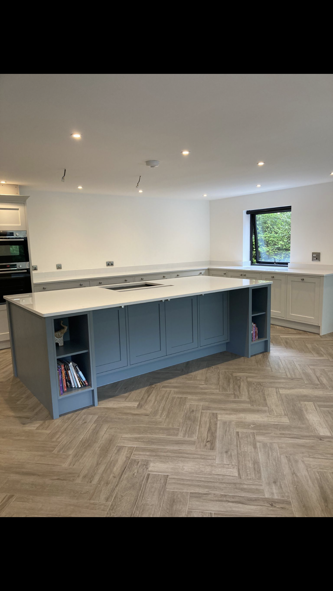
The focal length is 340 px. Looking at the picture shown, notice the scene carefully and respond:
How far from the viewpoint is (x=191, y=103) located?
6.84ft

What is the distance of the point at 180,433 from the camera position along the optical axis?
7.89 ft

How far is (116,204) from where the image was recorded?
6105 millimetres

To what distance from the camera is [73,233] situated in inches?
224

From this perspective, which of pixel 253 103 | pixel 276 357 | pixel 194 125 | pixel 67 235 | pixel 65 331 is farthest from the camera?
pixel 67 235

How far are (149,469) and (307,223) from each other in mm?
4809

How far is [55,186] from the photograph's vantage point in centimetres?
496

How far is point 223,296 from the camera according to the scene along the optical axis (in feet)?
13.1

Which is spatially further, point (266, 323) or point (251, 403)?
point (266, 323)

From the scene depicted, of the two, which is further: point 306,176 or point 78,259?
point 78,259

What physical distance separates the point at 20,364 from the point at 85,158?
214cm

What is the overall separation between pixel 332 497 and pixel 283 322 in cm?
392

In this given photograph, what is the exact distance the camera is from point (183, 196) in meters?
6.52

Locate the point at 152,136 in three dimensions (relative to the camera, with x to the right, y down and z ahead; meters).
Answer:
(-0.11, -1.28, 2.74)

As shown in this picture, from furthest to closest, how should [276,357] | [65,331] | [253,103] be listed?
[276,357] > [65,331] > [253,103]

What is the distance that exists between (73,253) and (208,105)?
406 cm

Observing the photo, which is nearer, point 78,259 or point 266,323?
point 266,323

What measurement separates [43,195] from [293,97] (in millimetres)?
4295

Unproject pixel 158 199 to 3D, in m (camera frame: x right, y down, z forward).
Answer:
(-0.15, -1.87, 6.64)

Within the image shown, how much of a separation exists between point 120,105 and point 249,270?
423 cm

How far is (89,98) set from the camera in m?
1.97

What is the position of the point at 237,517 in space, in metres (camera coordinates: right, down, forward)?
(0.34, 1.06, 1.62)

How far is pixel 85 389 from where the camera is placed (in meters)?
2.80
